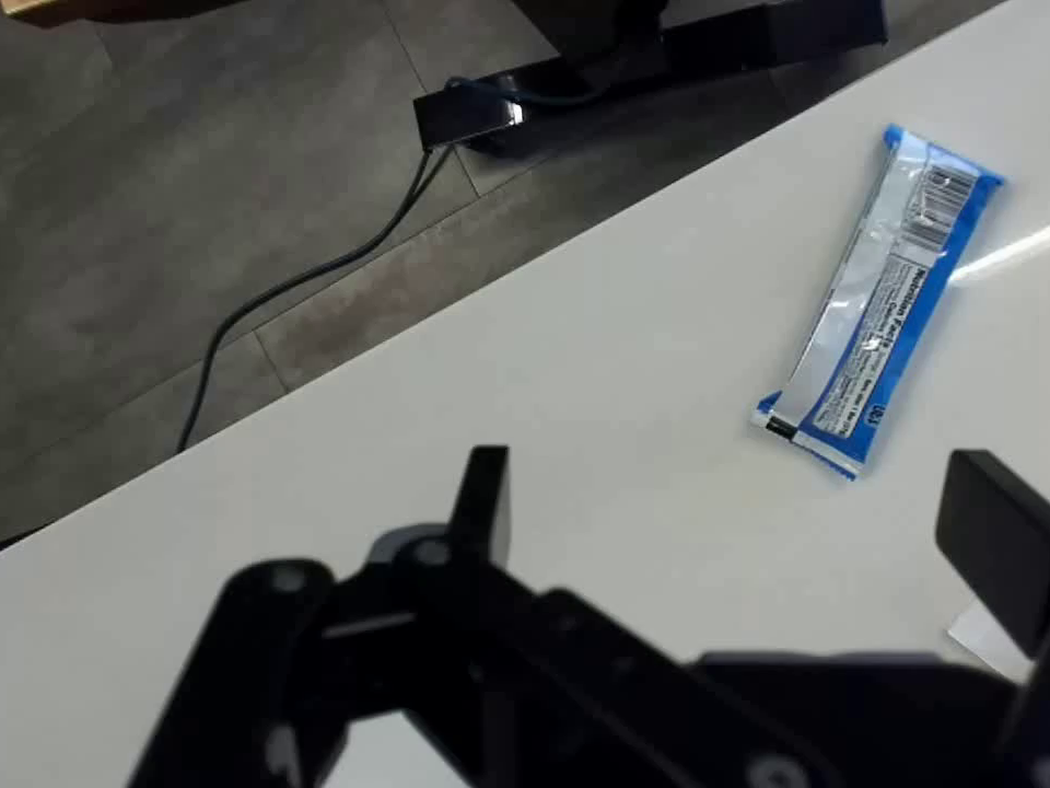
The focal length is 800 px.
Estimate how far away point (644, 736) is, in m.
0.075
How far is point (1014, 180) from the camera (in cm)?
34.3
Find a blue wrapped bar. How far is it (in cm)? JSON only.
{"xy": [873, 306], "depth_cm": 35.4}
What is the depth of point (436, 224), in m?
1.474
